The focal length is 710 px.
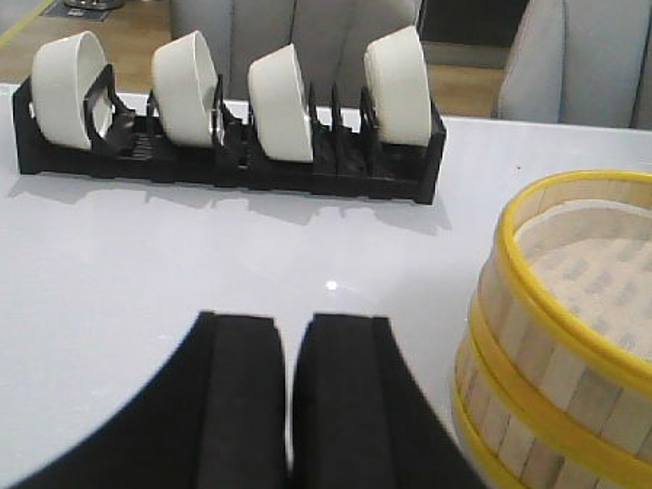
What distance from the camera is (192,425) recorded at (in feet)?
0.275

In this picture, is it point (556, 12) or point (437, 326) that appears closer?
point (437, 326)

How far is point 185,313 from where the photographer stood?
1.740ft

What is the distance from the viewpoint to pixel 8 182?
0.653 meters

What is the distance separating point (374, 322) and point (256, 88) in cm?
57.4

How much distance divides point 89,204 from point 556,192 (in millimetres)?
400

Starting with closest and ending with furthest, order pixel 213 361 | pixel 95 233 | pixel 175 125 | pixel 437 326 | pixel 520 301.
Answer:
pixel 213 361 < pixel 520 301 < pixel 437 326 < pixel 95 233 < pixel 175 125

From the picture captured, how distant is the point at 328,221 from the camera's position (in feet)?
2.171

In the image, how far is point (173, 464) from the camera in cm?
7.6

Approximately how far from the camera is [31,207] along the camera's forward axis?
623mm

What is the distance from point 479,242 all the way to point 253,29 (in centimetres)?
97.0

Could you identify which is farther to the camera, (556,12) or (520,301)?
(556,12)

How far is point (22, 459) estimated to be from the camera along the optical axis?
16.01 inches

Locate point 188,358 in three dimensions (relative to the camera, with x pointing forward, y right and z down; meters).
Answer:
(0.100, -0.019, 0.016)

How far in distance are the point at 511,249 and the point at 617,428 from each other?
103 mm

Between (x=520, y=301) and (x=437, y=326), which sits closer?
(x=520, y=301)

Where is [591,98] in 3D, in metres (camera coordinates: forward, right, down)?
(1.067, 0.390, -0.216)

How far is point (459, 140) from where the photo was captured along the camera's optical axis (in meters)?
0.848

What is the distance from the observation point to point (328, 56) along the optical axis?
4.800 feet

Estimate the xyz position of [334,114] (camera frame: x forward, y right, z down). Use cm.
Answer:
(78.7, 0.9, -14.5)

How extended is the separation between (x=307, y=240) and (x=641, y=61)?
2.333 feet

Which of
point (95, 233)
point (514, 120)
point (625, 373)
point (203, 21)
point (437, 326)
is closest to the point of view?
point (625, 373)

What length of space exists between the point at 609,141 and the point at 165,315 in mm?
618
